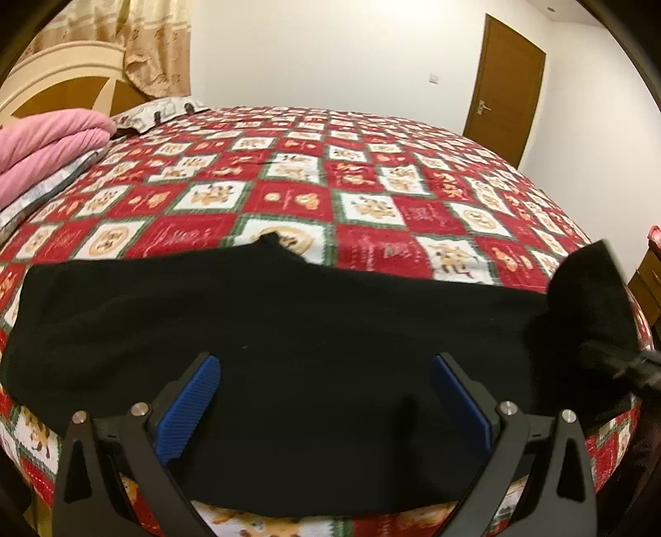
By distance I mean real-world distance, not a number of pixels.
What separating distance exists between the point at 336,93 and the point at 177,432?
2364 millimetres

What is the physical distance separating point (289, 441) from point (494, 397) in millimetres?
128

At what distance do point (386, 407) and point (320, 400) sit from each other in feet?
0.114

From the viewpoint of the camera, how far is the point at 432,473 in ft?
0.318

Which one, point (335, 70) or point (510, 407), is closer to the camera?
point (510, 407)

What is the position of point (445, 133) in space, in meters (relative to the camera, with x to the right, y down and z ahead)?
(0.635, -0.769, 1.035)

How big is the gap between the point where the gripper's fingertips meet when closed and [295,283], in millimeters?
56

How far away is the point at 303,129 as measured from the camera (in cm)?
59.8

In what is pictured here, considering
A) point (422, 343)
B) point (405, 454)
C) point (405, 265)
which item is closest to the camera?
point (405, 454)

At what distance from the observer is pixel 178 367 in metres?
0.118

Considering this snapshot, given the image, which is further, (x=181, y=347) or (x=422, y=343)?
(x=422, y=343)

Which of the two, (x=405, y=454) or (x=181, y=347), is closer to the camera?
(x=405, y=454)

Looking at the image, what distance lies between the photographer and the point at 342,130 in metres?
0.649

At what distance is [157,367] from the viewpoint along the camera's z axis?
0.115 metres

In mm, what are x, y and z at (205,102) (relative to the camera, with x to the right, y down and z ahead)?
(-1046, -1598, 1653)

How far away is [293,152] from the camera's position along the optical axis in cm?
42.5

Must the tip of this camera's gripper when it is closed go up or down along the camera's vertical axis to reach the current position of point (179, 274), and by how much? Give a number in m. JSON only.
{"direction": "up", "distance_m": 0.040}

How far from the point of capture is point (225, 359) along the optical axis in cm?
12.7

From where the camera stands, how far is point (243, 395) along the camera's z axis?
114 mm

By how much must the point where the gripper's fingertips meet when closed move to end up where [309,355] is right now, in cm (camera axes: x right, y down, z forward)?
(-0.8, 0.7, 0.7)

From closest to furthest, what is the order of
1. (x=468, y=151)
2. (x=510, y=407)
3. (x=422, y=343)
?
(x=510, y=407), (x=422, y=343), (x=468, y=151)

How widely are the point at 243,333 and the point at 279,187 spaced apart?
215mm

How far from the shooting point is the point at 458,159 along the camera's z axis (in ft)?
1.916

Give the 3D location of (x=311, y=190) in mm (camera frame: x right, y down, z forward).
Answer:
(-15, -115, 305)

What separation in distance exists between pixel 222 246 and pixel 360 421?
168 millimetres

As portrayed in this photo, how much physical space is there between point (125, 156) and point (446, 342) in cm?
72.4

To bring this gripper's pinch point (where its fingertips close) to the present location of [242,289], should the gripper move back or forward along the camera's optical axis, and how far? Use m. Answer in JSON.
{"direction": "forward", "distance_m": 0.032}
